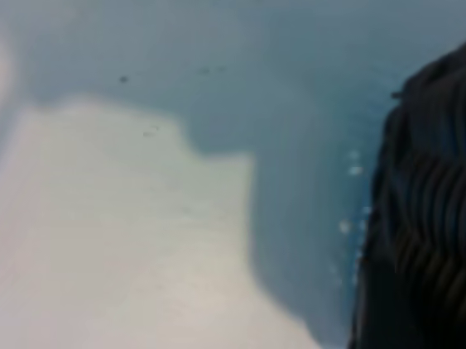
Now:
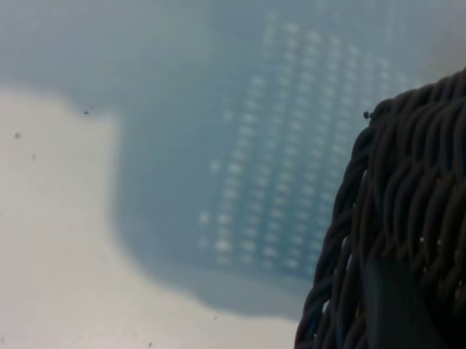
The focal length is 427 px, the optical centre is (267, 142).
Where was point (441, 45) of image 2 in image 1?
out of view
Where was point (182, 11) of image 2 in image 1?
out of view
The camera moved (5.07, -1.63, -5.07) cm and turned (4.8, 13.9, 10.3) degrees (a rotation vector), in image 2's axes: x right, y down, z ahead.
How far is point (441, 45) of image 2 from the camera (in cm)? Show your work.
In image 1: out of view, so can't triangulate
Depth by eye: about 25.9 cm
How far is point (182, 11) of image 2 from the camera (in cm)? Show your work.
In image 1: out of view, so can't triangulate
Depth by eye: about 20.2 cm
